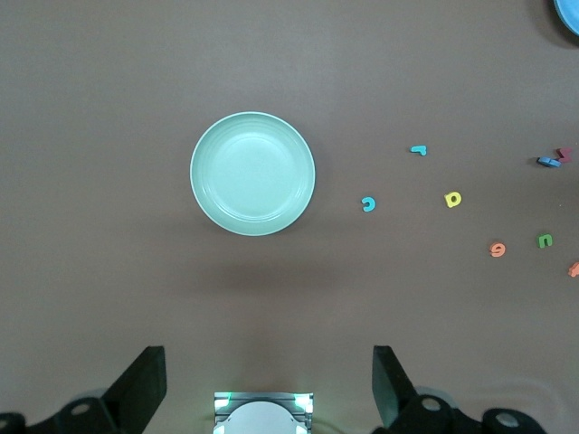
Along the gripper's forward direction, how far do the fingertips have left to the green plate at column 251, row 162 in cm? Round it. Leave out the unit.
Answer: 42
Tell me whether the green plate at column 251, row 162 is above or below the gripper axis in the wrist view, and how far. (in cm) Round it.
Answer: up: 12
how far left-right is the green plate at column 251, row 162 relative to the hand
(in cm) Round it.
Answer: left: 6
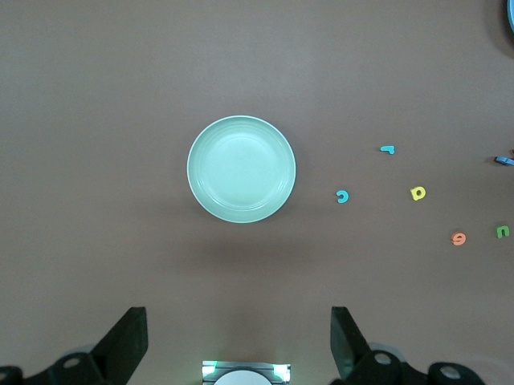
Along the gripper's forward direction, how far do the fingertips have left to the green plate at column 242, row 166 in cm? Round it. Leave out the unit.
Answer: 43
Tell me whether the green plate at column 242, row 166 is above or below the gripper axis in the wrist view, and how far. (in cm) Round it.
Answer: up: 8
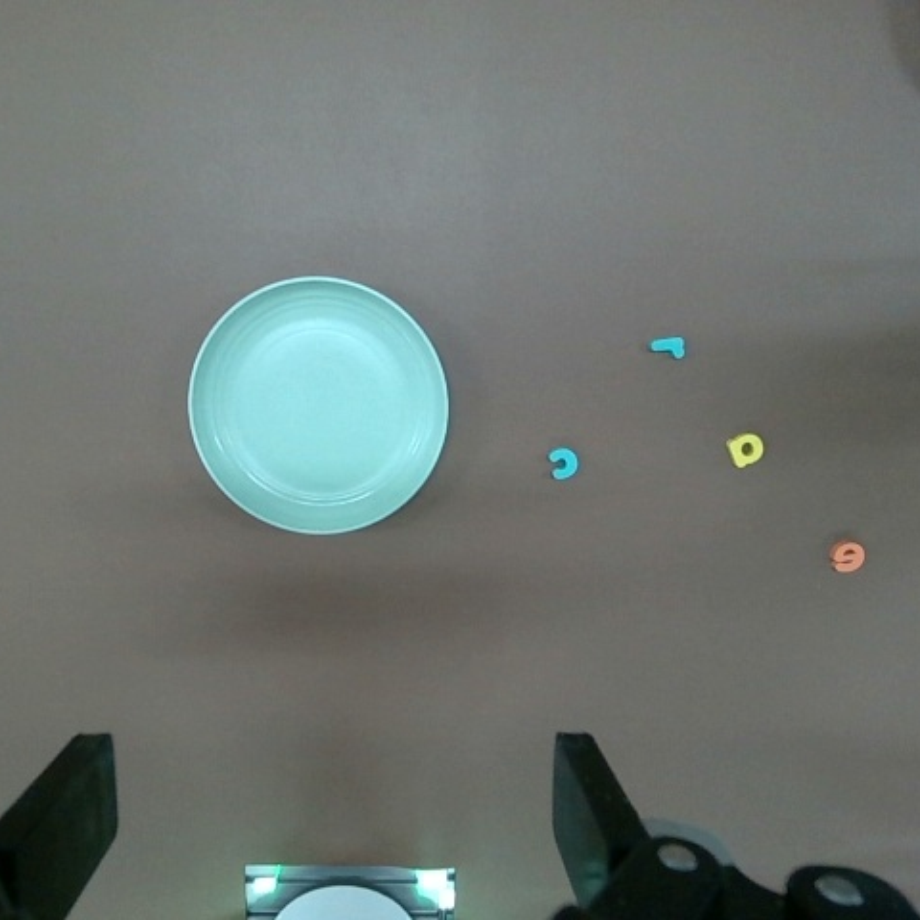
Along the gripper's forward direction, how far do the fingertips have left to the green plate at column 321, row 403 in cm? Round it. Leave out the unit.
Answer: 43
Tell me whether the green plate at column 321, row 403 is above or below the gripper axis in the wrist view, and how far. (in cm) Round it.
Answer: up: 8
